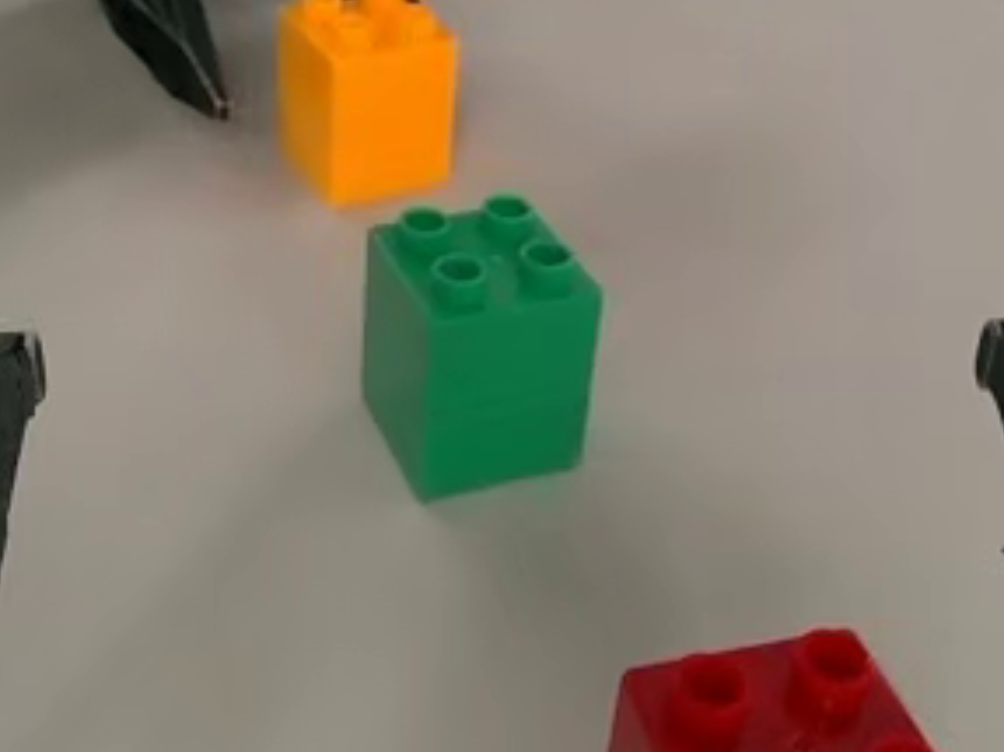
1. Sweeping a ruler's edge bottom-to-top across the picture, which object does it meet first, the orange cube seen at (372, 64) or the green cube seen at (481, 299)?
The green cube
2. If the robot collected items in top-down order as shown in the photo, which of the orange cube seen at (372, 64) or the green cube seen at (481, 299) would be collected earlier?
The orange cube
